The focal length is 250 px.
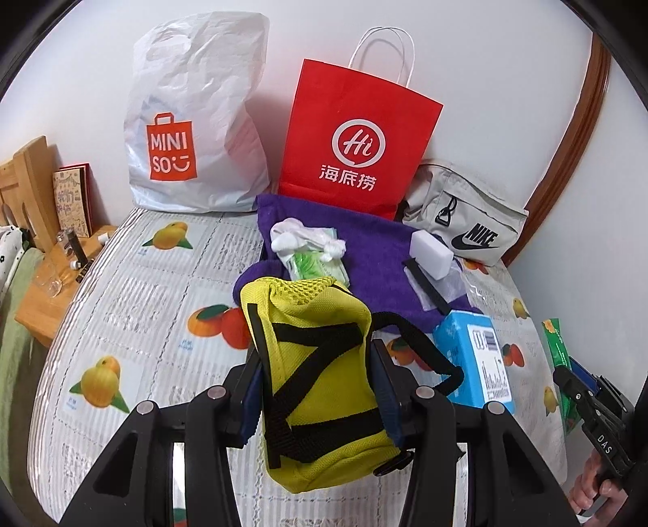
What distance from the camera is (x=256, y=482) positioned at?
0.171 metres

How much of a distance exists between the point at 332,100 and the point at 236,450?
17.82 inches

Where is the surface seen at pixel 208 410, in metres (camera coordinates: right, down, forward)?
(-0.035, 0.041, 0.065)

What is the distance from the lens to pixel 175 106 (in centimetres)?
21.4

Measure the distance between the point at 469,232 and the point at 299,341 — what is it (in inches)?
19.05

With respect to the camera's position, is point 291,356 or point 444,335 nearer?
point 291,356

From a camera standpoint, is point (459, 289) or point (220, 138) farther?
point (459, 289)

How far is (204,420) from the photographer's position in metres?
0.061

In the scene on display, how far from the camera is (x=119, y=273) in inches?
10.47

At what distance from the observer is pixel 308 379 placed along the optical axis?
4.00 inches

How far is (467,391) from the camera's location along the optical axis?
23.7cm

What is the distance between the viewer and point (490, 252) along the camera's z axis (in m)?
0.485

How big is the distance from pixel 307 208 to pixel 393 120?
0.207 meters

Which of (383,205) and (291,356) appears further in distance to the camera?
(383,205)

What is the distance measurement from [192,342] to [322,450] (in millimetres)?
214

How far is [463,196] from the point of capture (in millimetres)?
414

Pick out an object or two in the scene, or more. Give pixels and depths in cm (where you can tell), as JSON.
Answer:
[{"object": "white block", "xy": [431, 251], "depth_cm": 38.1}, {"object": "blue box", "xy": [478, 356], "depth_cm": 25.9}, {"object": "grey Nike bag", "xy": [465, 219], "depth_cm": 43.4}, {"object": "green tissue pack", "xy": [312, 259], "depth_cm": 30.9}, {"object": "red paper bag", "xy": [352, 142], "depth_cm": 34.7}, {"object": "wooden bedside table", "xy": [49, 292]}]

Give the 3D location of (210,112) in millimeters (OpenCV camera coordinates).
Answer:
(-137, -210, 235)
